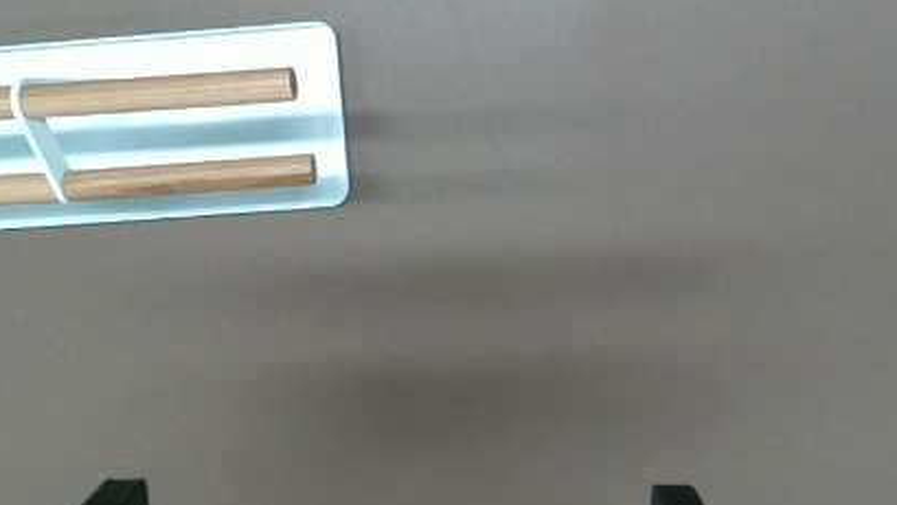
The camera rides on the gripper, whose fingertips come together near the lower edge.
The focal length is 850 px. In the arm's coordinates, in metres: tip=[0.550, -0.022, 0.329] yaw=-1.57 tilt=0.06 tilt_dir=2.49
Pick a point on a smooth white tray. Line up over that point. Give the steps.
Smooth white tray: at (305, 126)
Where the gripper would land: (458, 209)
Offset right in the image ≈ -0.087 m
Offset up in the image ≈ 0.050 m
Image right, in the arm's axes = (cos(yaw), sin(yaw)) = (cos(-1.57), sin(-1.57)) = (0.001, -1.000)
Image up, in the arm's axes = (-sin(yaw), cos(yaw)) = (1.000, 0.001)
Move = offset right · image right + offset up · image up = -0.087 · (0.001, -1.000) + 0.050 · (1.000, 0.001) = (0.050, 0.087) m
Target = tip + move = (0.550, -0.022) + (0.050, 0.087) = (0.600, 0.065) m
Length of the move = √(0.050² + 0.087²) = 0.100 m
Lined up already (within 0.02 m)? 0.100 ≥ 0.02, so no
